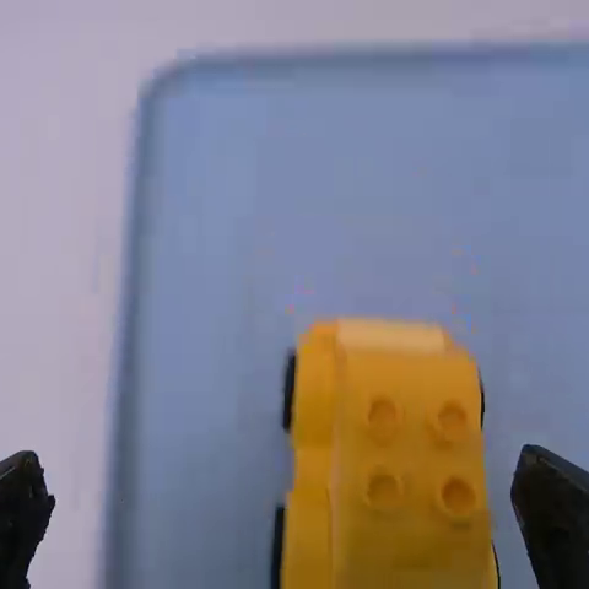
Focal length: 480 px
To centre the yellow car, which direction would be productive to pan, right or left?
1) right
2) left
Answer: 1
Pushing the yellow car rightward: does that bring it nearer the image centre?
1) yes
2) no
Answer: 2
